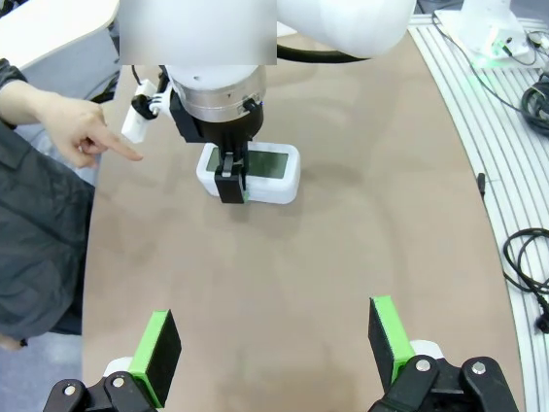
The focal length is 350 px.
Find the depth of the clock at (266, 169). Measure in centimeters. 46.0 centimeters.
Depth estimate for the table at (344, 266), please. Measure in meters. 0.440 meters.
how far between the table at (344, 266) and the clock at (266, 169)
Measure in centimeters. 16.1 centimeters.
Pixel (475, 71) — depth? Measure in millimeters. 706 millimeters.
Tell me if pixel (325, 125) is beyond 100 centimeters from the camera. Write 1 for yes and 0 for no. 0
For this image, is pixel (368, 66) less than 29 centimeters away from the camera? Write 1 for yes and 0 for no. 0
